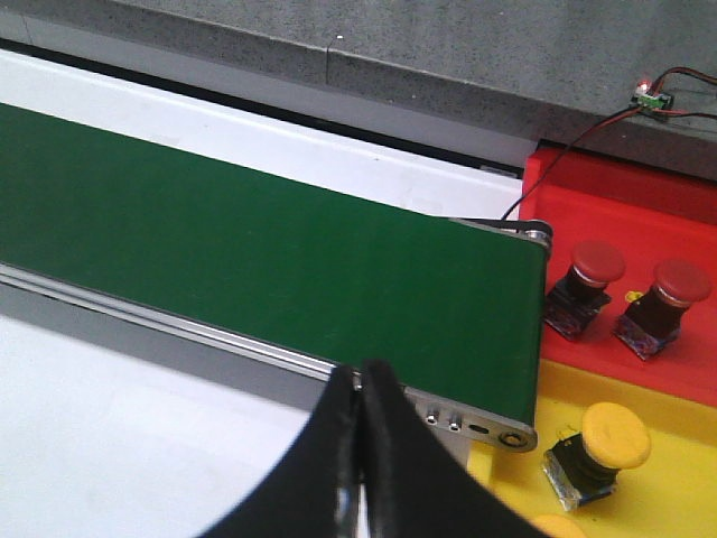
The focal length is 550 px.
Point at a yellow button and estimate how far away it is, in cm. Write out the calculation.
Location: (616, 436)
Opposite edges: (583, 435), (649, 435)
Size in pixels = 649 - 583 = 66 px
Real size: about 3.6 cm
Depth = focal length * real size / size in pixels = 550 * 3.6 / 66 = 30.0 cm
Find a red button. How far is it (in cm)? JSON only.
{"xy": [680, 279], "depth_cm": 38.5}
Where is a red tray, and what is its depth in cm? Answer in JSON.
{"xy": [658, 215], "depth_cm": 54.4}
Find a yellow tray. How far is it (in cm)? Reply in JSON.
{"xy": [666, 498], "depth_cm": 35.8}
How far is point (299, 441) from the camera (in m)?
0.083
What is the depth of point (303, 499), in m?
0.068
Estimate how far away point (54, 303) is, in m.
0.429
